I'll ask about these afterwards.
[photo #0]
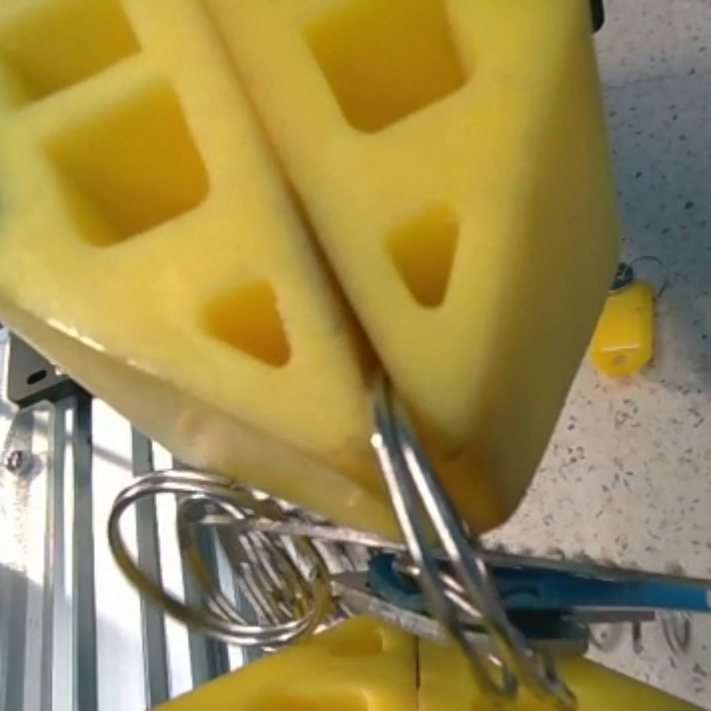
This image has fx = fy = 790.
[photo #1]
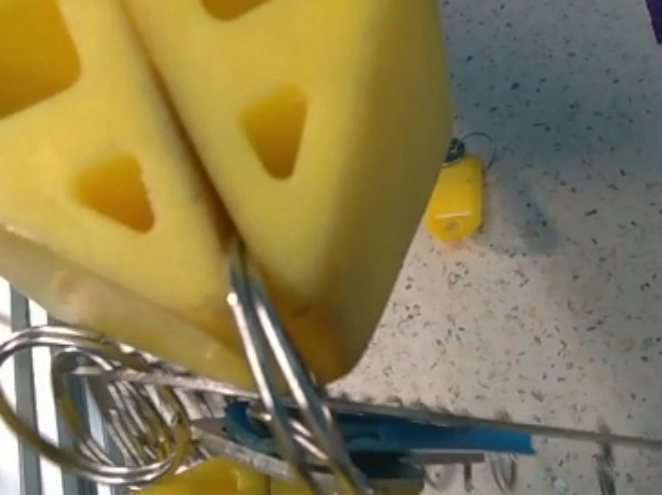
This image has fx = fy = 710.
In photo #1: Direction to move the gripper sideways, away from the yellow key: left.
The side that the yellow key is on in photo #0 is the right.
